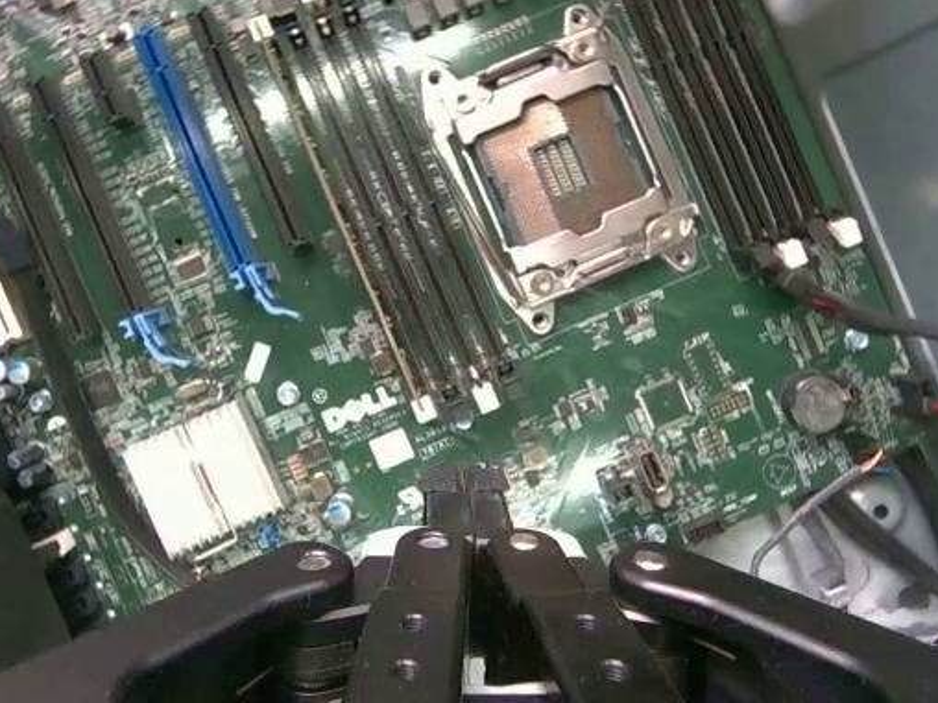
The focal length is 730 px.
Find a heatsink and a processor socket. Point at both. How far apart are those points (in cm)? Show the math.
Heatsink: pixel (204, 476), depth ~ 24.8 cm
Processor socket: pixel (553, 150), depth ~ 25.8 cm
Gap across the image ~ 16.6 cm
Depth gap = 25.8 - 24.8 = 1.0 cm
Total distance = sqrt(gap across the image**2 + depth gap**2) = sqrt(16.6**2 + 1.0**2) = 16.6 cm
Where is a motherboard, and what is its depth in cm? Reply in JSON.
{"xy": [381, 166], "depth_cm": 25.5}
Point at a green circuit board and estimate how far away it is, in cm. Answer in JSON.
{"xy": [669, 362], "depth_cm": 26.0}
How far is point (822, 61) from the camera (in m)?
0.246
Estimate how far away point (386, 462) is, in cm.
25.8
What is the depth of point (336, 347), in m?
0.259
